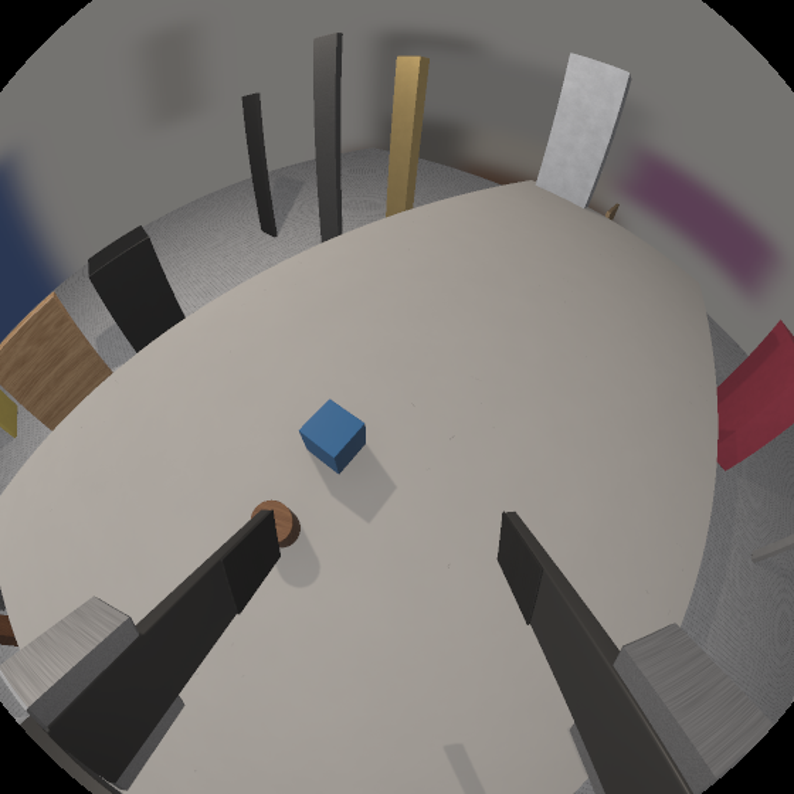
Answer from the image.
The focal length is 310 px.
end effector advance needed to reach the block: 14 centimeters
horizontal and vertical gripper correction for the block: left 5 centimeters, up 2 centimeters
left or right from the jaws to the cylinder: left
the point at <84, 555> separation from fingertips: 38 centimeters
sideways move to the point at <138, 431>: left 32 centimeters
